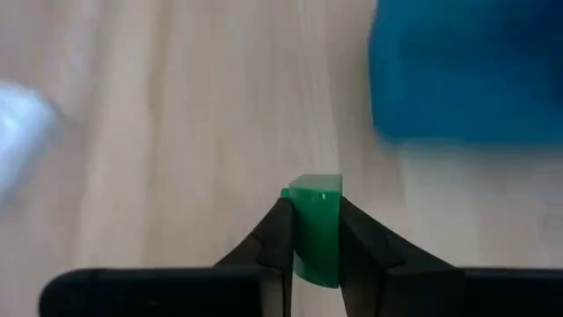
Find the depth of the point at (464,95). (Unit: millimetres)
About 220mm.

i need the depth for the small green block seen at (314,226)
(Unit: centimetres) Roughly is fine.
About 9cm.

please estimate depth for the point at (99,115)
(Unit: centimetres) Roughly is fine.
About 22cm.

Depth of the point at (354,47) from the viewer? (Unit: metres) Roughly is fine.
About 0.24m.

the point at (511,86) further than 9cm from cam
Yes.

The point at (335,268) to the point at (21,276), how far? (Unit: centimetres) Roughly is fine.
About 22cm.

